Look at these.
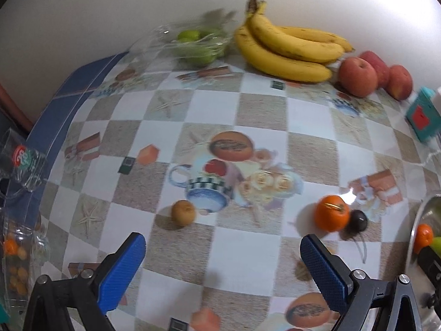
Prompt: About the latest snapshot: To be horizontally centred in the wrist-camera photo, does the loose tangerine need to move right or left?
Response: left

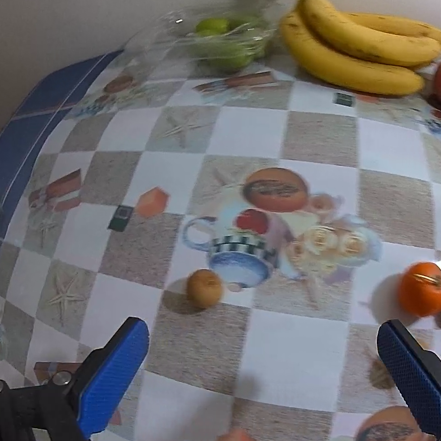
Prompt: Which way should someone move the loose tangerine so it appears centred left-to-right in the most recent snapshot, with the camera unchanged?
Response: left

